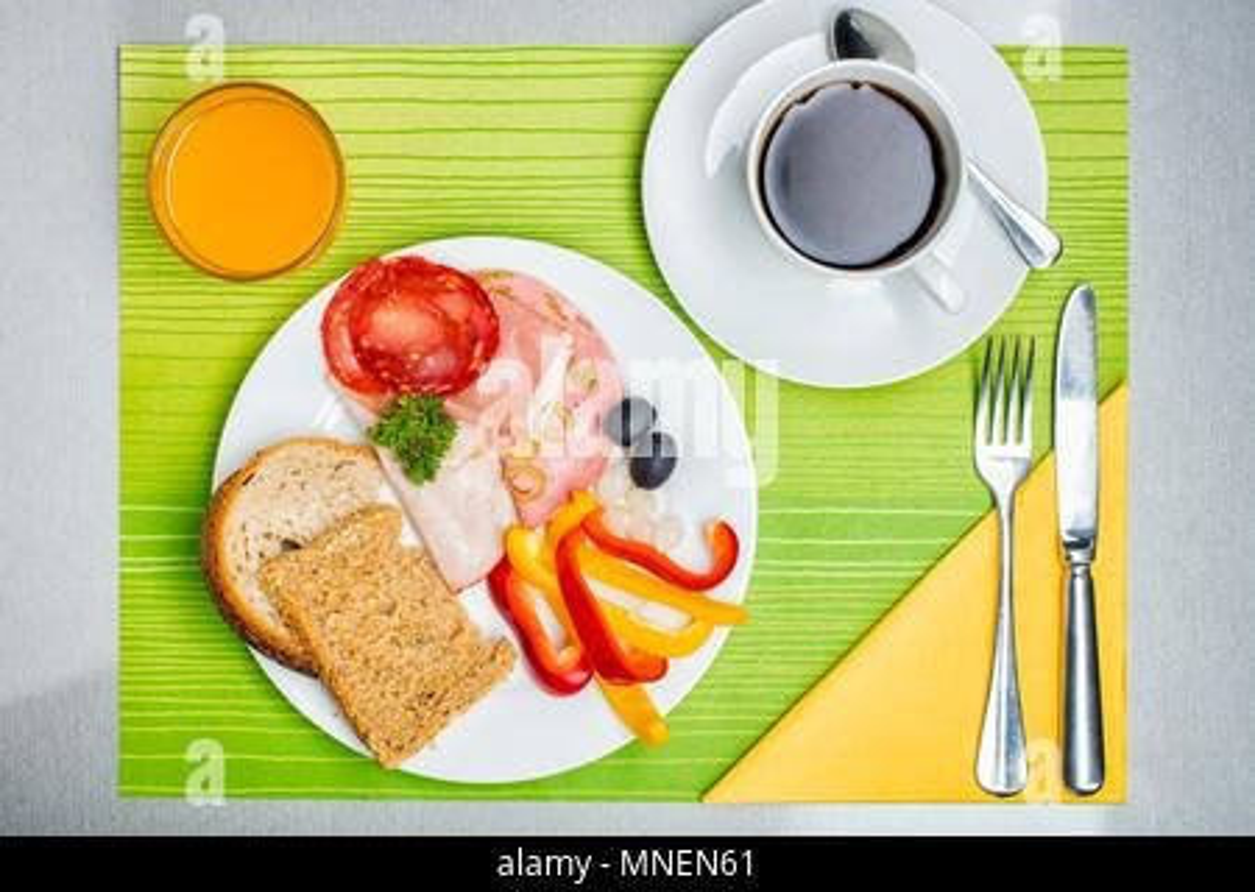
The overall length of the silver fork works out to 8.0 in.
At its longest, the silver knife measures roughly 8.8 in.
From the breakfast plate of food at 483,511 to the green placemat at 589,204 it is 5.7 in.
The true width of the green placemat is 17.9 in.
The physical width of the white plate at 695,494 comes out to 9.4 in.
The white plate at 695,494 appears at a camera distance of 30.1 in.
